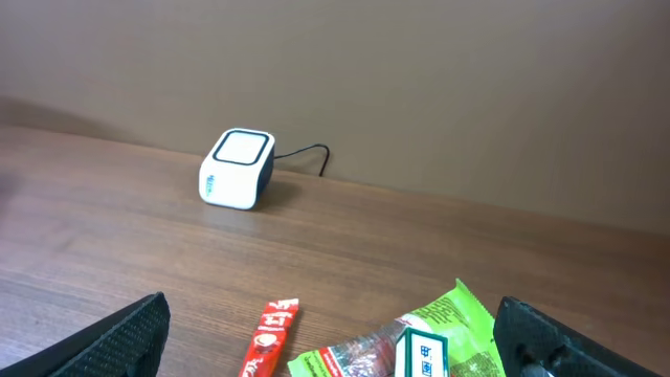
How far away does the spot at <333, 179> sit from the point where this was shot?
64.9 cm.
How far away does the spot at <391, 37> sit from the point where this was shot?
52.5 cm.
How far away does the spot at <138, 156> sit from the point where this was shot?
64.6 cm.
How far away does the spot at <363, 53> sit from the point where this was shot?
54.4 cm.
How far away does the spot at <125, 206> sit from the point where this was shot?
47.9 cm.
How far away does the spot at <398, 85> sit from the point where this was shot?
55.4 cm.
